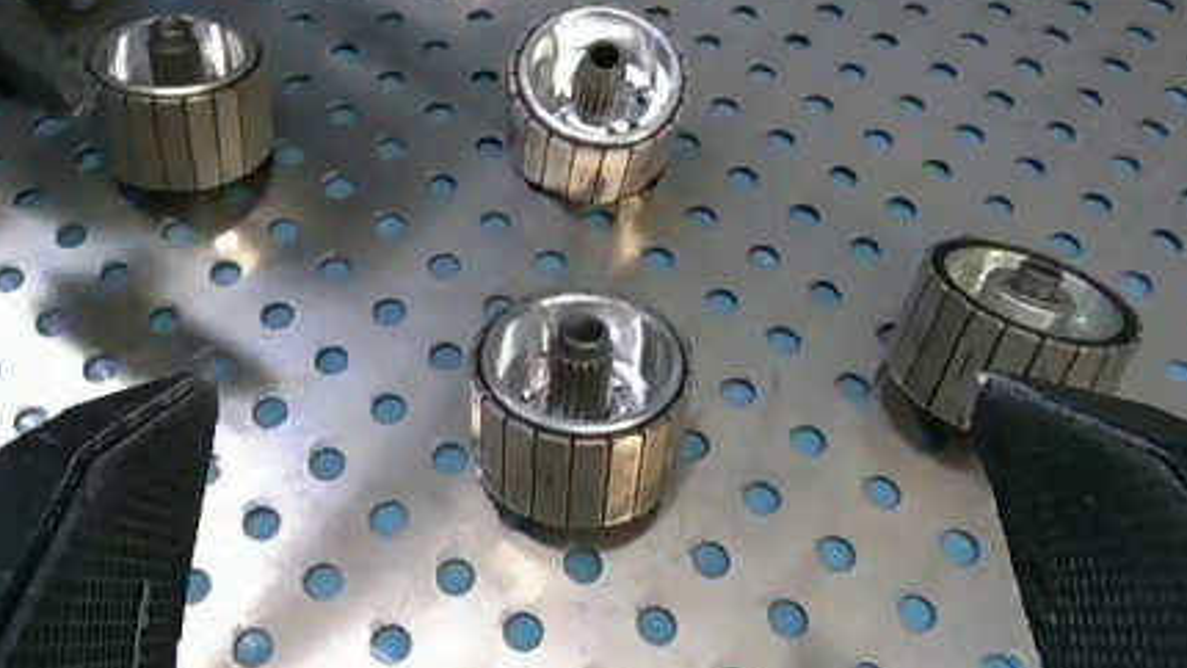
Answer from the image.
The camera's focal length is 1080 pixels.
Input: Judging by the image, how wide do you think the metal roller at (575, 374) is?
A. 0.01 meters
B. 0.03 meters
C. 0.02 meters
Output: B
